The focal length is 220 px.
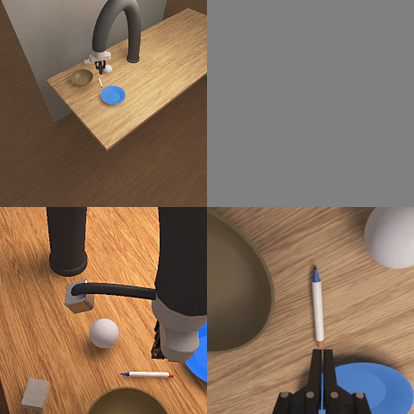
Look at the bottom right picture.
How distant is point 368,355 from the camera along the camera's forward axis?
27.2 centimetres

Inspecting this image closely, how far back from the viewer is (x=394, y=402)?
297 millimetres

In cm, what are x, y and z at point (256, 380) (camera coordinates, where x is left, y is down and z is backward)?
(7.4, 9.7, -30.4)

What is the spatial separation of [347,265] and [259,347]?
0.485ft

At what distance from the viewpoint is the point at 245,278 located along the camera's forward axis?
0.226 metres

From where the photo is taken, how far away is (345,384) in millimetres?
294

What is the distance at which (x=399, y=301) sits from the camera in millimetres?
233

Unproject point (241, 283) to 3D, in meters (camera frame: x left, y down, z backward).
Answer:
(0.072, -0.028, -0.229)

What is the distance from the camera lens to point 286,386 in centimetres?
30.7

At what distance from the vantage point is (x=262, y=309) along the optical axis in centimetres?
22.1

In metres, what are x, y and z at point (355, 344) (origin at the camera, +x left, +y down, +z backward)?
(-0.056, 0.042, -0.264)

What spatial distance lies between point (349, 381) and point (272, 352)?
0.110 m

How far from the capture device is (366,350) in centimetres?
26.8

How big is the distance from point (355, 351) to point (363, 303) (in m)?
0.069

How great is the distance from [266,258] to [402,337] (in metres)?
0.180

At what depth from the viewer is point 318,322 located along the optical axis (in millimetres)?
241
